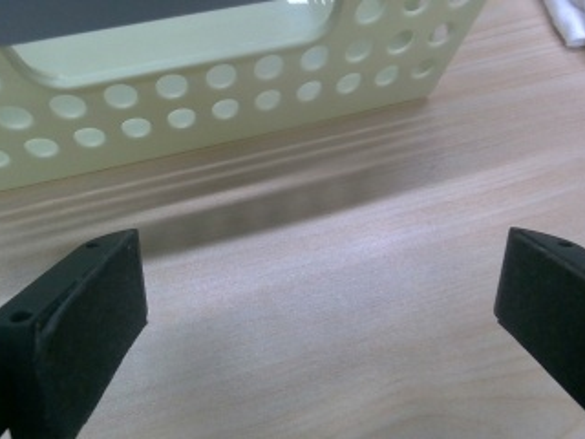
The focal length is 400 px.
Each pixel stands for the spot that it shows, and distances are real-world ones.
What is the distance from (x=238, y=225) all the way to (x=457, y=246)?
80 millimetres

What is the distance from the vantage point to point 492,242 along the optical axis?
0.15 meters

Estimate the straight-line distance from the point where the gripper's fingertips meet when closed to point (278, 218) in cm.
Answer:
3.4

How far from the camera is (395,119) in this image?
6.59 inches

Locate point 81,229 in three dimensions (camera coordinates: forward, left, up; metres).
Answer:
(0.138, 0.075, -0.004)

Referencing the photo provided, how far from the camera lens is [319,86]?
0.14 m

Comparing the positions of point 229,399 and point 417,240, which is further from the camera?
point 417,240

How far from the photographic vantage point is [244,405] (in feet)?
0.39

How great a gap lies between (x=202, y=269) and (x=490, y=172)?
0.386 feet

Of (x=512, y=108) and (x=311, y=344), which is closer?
(x=311, y=344)

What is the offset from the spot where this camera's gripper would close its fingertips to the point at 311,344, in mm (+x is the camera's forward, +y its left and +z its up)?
(14, 0, -33)

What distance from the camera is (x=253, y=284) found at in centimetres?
13.4

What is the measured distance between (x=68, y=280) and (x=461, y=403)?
116 mm

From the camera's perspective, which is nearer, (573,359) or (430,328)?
(573,359)

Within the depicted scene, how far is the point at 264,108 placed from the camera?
14.2 centimetres

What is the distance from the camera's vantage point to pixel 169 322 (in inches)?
5.02

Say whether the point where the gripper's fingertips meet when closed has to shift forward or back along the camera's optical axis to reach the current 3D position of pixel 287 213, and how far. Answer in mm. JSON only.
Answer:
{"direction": "forward", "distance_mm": 32}

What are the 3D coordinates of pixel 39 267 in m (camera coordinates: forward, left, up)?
(0.132, 0.086, -0.016)

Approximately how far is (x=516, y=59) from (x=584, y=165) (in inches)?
2.32

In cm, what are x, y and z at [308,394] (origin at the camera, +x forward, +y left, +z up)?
(12.2, -0.5, -5.4)

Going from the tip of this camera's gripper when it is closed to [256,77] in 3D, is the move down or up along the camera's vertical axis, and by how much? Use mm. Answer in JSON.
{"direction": "up", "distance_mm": 53}

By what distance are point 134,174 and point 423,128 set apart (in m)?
0.12

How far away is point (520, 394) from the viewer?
0.412 ft

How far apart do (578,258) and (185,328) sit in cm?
10.6

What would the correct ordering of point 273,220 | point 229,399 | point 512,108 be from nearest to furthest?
1. point 229,399
2. point 273,220
3. point 512,108

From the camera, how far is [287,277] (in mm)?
136

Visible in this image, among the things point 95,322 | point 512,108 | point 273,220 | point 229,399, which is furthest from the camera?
point 512,108
